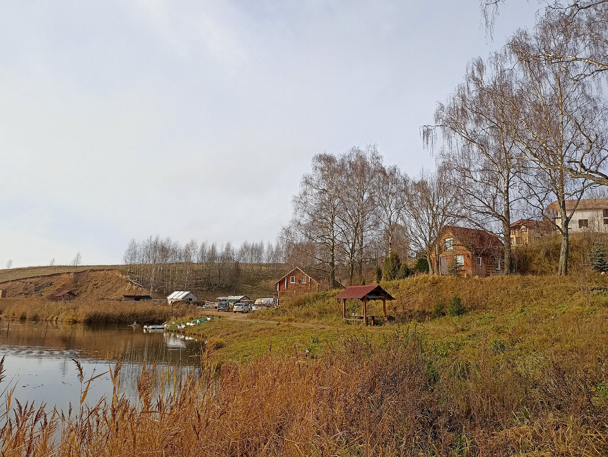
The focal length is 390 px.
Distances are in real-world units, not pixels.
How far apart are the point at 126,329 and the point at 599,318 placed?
89.2ft

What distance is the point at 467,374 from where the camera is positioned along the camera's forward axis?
20.8 feet

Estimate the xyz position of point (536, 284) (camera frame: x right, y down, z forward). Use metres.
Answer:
(11.56, 2.80, 19.27)

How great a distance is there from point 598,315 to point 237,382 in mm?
12282

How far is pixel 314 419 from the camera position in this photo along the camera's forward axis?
3.96m

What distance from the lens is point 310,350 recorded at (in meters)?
11.3

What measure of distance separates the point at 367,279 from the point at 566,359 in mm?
29449

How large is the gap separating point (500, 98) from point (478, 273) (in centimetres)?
1973

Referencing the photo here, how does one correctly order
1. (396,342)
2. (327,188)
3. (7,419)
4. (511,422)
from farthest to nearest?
(327,188) > (396,342) > (511,422) > (7,419)

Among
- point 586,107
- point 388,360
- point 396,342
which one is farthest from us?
point 586,107

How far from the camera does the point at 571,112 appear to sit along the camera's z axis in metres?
13.7

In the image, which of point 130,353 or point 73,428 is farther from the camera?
point 130,353

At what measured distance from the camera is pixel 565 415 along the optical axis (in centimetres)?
405

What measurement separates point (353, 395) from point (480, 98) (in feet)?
47.5

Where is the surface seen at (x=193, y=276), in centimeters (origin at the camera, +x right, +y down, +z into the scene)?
(-2286, 984, 7964)

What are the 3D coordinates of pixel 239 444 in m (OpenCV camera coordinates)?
(-0.64, 2.15, 3.83)

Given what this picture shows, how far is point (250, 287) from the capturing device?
7859 cm

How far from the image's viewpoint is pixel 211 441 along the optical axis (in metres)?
3.54

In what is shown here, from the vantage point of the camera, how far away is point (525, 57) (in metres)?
7.23

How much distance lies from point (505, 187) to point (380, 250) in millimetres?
16919

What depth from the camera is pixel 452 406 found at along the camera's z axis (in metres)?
4.30

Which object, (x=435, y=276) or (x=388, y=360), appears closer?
(x=388, y=360)

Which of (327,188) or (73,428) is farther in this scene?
(327,188)
